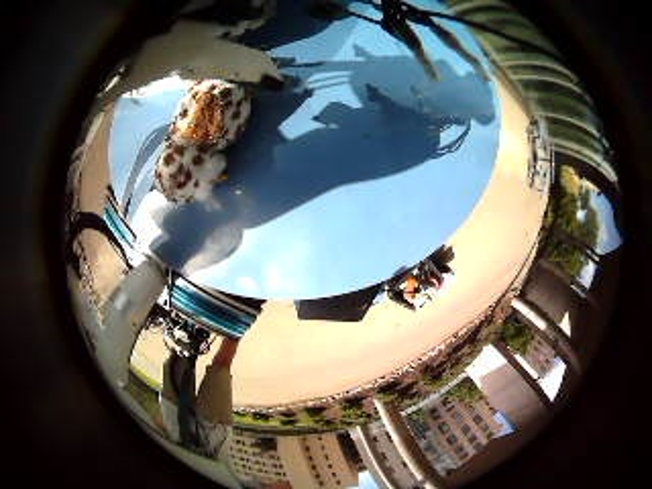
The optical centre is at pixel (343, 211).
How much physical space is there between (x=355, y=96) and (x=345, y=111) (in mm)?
28

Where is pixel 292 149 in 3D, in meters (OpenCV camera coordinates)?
(-0.063, -0.099, 0.183)

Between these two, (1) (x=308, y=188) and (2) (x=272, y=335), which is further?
(2) (x=272, y=335)

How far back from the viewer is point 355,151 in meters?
0.20

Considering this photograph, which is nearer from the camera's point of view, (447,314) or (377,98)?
(377,98)

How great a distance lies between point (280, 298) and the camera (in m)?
0.26

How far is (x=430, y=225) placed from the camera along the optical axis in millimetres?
288

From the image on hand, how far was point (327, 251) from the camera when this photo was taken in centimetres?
24.7

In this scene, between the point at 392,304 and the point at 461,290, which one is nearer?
the point at 392,304

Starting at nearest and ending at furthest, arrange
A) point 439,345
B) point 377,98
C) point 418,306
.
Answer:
point 377,98, point 418,306, point 439,345

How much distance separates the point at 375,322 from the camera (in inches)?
64.31

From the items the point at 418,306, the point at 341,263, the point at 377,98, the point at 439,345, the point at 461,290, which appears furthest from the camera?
the point at 439,345

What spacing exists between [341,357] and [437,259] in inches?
75.15

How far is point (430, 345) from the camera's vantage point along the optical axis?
274.2 cm

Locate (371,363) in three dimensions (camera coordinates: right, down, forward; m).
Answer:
(0.579, 2.572, 2.182)

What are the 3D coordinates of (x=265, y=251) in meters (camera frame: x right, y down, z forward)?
(-0.115, 0.041, 0.221)

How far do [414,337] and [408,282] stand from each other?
2.05 meters

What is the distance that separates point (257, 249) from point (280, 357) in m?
2.26

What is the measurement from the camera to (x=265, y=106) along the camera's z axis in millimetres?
154

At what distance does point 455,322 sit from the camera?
2642 millimetres

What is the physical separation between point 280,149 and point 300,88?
89mm

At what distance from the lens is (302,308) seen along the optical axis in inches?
24.09

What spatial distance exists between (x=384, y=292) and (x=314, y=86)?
0.81 metres
